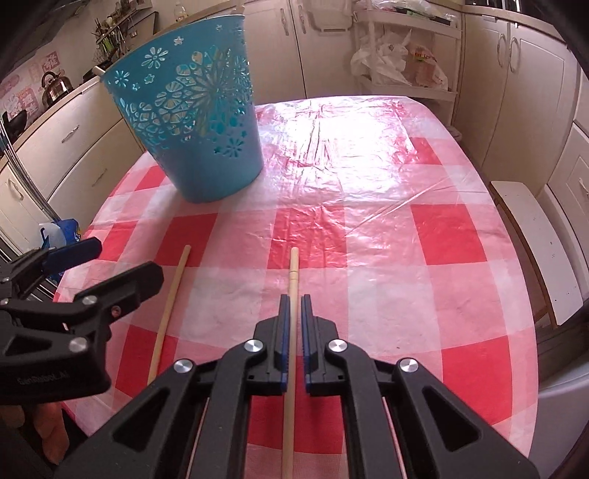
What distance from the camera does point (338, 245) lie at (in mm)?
157

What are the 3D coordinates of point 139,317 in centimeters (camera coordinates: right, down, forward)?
(-12.7, 5.7, 14.4)

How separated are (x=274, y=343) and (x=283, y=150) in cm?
21.5

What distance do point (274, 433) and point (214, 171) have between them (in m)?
0.20

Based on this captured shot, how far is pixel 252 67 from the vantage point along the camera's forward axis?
30.92 inches

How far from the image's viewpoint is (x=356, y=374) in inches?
2.41

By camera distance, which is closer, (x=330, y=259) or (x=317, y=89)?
(x=330, y=259)

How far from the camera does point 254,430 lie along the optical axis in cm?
9.4

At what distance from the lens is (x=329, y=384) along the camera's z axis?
6.5cm

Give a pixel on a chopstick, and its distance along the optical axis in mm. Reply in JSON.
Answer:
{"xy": [293, 272], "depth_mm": 150}

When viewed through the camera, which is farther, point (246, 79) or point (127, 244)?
point (127, 244)

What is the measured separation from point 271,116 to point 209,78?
20.3cm

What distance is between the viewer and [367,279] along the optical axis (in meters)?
0.14

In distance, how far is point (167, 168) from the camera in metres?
0.17

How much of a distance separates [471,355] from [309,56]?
108.9 cm

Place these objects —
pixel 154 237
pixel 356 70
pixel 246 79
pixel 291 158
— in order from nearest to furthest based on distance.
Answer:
pixel 246 79, pixel 154 237, pixel 291 158, pixel 356 70

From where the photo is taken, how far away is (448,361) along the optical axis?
96 mm

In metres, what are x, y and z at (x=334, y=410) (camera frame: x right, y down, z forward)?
(0.021, 0.087, 0.096)
